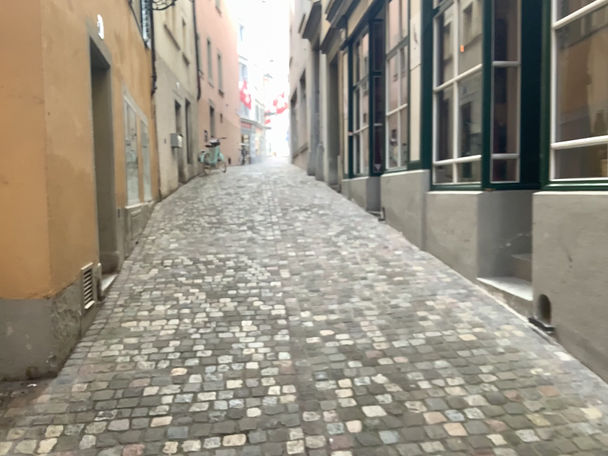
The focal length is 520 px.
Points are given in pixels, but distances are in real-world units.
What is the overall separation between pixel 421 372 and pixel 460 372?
0.68ft

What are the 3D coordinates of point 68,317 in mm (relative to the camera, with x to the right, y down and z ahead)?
(-1376, 522, 3040)

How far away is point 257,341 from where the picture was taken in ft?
10.9

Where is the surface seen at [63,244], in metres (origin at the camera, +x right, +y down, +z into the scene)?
(-1.41, 0.10, 3.05)

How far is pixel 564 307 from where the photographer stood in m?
3.08

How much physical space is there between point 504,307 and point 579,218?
1.06m

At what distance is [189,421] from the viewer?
2.47 m

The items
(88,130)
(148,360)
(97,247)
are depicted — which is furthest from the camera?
(97,247)

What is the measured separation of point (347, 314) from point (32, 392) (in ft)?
6.66

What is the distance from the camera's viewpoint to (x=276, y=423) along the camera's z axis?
2.43 m

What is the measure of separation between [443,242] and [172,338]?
2.77 m

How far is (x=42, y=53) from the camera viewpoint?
2.85 m

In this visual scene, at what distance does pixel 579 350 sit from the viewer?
295 centimetres

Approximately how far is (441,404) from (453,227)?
2.43 meters

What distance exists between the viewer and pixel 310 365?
9.82ft

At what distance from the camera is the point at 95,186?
3.87 m

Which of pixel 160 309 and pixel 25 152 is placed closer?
pixel 25 152

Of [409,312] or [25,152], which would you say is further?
[409,312]

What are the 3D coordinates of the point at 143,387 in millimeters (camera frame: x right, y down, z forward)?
(-856, 851, 2778)

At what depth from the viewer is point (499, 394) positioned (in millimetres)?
2623

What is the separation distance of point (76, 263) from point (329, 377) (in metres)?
1.70

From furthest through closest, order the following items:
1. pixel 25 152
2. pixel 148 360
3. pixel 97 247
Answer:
pixel 97 247 → pixel 148 360 → pixel 25 152

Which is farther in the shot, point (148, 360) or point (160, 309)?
point (160, 309)
